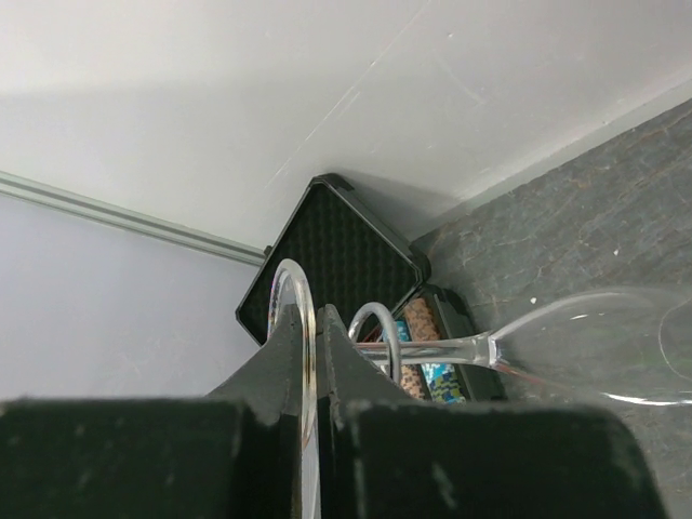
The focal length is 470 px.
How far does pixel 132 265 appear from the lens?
82.0 cm

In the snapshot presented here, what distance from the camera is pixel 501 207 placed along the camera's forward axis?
1.978ft

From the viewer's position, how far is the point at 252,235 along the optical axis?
0.874 m

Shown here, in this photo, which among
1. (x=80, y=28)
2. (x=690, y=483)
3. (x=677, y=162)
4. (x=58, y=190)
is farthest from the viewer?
(x=58, y=190)

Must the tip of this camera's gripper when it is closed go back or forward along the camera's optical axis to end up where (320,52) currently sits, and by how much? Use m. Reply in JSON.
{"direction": "forward", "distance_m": 0.320}

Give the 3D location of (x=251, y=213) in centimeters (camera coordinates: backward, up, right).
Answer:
(-79.6, 7.9, -16.3)

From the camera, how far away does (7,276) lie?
713 millimetres

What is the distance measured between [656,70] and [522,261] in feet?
0.723

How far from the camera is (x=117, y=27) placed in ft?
1.489

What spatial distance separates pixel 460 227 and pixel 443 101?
0.655ft

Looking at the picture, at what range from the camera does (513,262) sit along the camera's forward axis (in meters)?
0.561

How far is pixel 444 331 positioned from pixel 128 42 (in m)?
0.466

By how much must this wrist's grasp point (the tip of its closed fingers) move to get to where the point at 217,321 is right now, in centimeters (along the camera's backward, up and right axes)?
(-72.7, -10.1, -23.3)

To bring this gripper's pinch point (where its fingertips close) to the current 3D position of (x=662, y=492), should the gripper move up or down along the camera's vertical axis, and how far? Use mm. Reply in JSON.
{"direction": "down", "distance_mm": 160}

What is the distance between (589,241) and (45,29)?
1.949 ft

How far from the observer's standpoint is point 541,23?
1.375 feet

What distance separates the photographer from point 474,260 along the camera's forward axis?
61.7cm

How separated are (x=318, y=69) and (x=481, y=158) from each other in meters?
0.240

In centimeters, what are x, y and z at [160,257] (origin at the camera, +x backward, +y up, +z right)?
(-85.0, 0.3, -34.6)

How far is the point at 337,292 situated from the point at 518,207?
0.913 feet

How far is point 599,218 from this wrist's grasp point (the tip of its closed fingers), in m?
0.424

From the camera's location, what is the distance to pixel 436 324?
562 millimetres

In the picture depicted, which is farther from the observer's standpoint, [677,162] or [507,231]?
[507,231]

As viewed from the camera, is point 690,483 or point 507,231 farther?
point 507,231

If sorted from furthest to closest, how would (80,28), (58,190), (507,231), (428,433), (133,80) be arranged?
(58,190)
(507,231)
(133,80)
(80,28)
(428,433)

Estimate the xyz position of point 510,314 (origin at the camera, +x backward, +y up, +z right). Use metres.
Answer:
(-0.542, -0.062, 0.186)

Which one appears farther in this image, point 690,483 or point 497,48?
point 497,48
